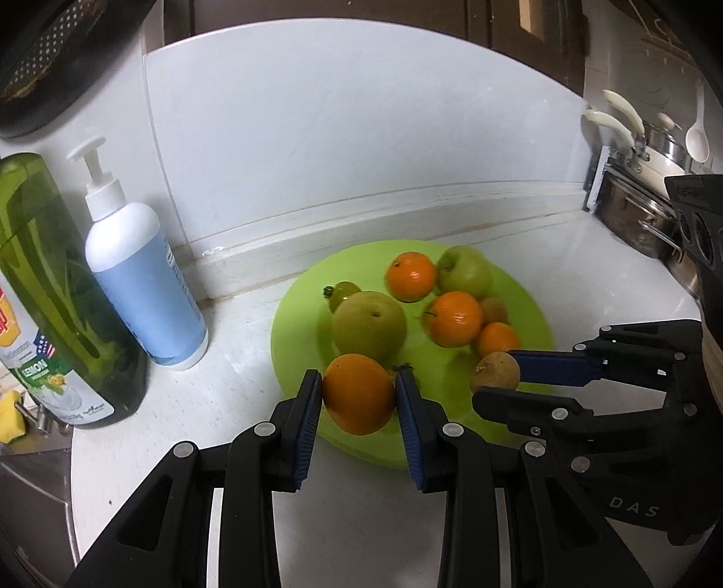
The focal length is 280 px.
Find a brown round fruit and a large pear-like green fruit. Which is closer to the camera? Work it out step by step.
Brown round fruit: pixel (495, 373), depth: about 12.2 cm
Large pear-like green fruit: pixel (368, 328), depth: about 16.3 cm
Depths: 12.2 < 16.3
Closer: brown round fruit
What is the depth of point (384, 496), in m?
0.131
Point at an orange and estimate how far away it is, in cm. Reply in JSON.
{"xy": [359, 394], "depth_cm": 10.9}
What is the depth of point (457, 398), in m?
0.170
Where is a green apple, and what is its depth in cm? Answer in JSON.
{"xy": [466, 272], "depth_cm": 20.6}
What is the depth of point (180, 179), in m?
0.180
